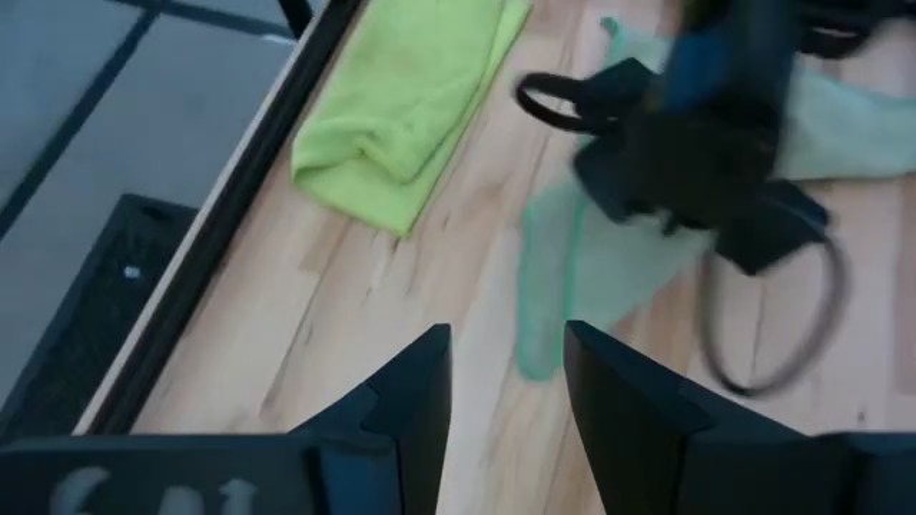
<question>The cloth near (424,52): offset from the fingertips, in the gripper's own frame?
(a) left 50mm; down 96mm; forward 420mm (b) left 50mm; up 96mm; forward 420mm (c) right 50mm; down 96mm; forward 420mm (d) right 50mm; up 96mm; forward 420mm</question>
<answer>b</answer>
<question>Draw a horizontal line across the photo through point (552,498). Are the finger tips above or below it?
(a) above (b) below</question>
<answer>a</answer>
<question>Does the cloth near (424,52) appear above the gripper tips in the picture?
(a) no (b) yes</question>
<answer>b</answer>
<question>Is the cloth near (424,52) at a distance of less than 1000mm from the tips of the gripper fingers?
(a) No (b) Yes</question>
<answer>b</answer>
